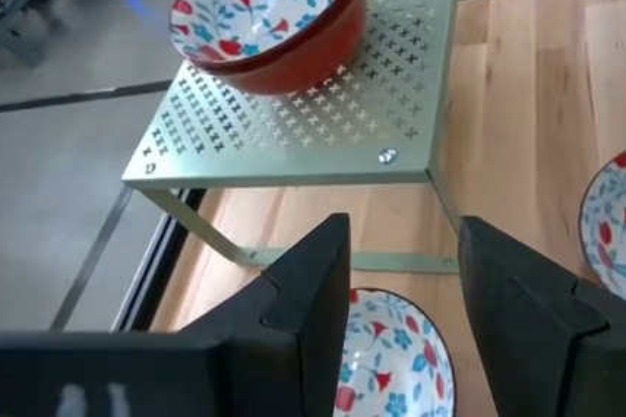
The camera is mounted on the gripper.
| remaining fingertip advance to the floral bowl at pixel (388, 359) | 15 cm. |
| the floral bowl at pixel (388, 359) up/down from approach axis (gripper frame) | Down: 17 cm. |
